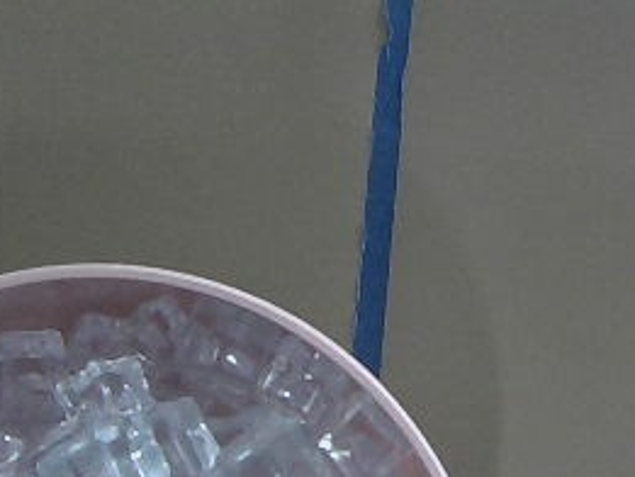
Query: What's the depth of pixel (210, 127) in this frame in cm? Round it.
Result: ~39 cm
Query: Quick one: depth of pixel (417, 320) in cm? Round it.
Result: ~38 cm
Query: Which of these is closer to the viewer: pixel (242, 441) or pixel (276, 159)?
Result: pixel (242, 441)
